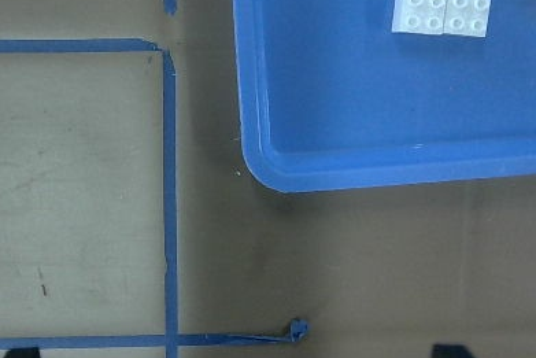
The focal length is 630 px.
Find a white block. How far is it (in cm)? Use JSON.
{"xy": [420, 8], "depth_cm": 46.8}
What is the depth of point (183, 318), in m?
0.52
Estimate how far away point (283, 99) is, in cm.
49.3
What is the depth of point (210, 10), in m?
0.48
